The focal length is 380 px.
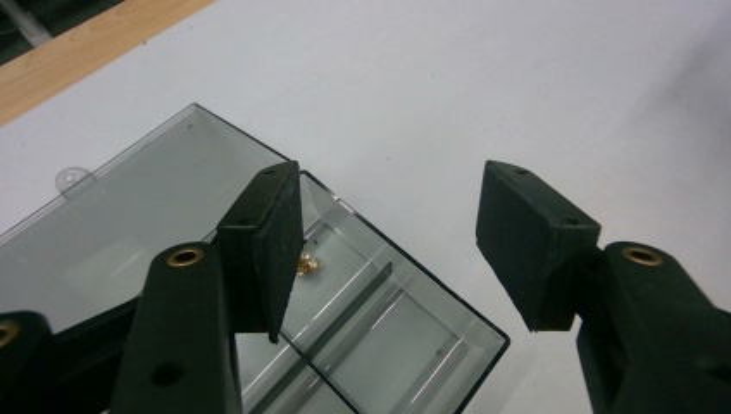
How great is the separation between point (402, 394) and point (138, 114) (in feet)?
0.835

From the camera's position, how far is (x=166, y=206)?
23.2 cm

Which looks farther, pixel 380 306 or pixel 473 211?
pixel 473 211

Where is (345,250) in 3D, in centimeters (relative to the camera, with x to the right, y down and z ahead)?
(-1.1, 2.5, 21.5)

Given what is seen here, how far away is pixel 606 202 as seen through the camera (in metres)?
0.227

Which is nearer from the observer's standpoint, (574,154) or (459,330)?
(459,330)

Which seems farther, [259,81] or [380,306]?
[259,81]

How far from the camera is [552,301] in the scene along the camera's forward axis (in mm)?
81

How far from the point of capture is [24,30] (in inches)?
48.91

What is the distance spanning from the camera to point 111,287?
0.684 ft

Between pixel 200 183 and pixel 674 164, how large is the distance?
305mm

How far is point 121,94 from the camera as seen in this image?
27.6 cm

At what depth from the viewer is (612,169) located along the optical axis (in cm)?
23.8

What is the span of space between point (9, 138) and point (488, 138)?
330 mm

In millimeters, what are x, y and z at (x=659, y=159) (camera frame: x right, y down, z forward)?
(190, -31, 240)

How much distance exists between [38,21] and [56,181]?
5.328 feet

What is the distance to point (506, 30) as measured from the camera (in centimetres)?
30.1

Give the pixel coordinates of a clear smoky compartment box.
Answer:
(388, 318)
